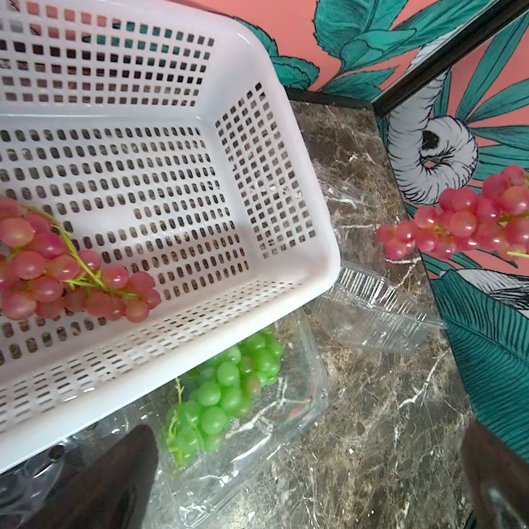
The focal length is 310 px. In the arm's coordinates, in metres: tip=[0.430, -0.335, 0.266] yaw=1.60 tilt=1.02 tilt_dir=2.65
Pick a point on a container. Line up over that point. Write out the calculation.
Container: pixel (367, 314)
Spot straight below the gripper: (132, 408)
Offset right in the image ≈ 0.315 m
Offset up in the image ≈ 0.117 m
Image right, in the arm's axes = (cos(yaw), sin(yaw)) = (cos(1.60), sin(1.60)) = (-0.029, 1.000)
Image up, in the arm's axes = (-sin(yaw), cos(yaw)) = (-1.000, -0.029)
Move = offset right · image right + offset up · image up = 0.315 · (-0.029, 1.000) + 0.117 · (-1.000, -0.029) = (-0.126, 0.312) m
Goal = tip + move = (0.430, -0.335) + (-0.126, 0.312) = (0.304, -0.023) m
Length of the move = √((-0.126)² + 0.312²) = 0.336 m
Lined up before moving (within 0.02 m)? 0.336 ≥ 0.02, so no
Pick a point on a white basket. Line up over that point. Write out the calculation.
White basket: pixel (101, 106)
Spot straight below the gripper: (132, 408)
Offset right in the image ≈ -0.075 m
Offset up in the image ≈ 0.253 m
Image right, in the arm's axes = (cos(yaw), sin(yaw)) = (cos(1.60), sin(1.60)) = (-0.029, 1.000)
Image up, in the arm's axes = (-sin(yaw), cos(yaw)) = (-1.000, -0.029)
Move = offset right · image right + offset up · image up = -0.075 · (-0.029, 1.000) + 0.253 · (-1.000, -0.029) = (-0.251, -0.082) m
Goal = tip + move = (0.430, -0.335) + (-0.251, -0.082) = (0.179, -0.417) m
Length of the move = √((-0.251)² + (-0.082)²) = 0.264 m
Lined up before moving (within 0.02 m)? 0.264 ≥ 0.02, so no
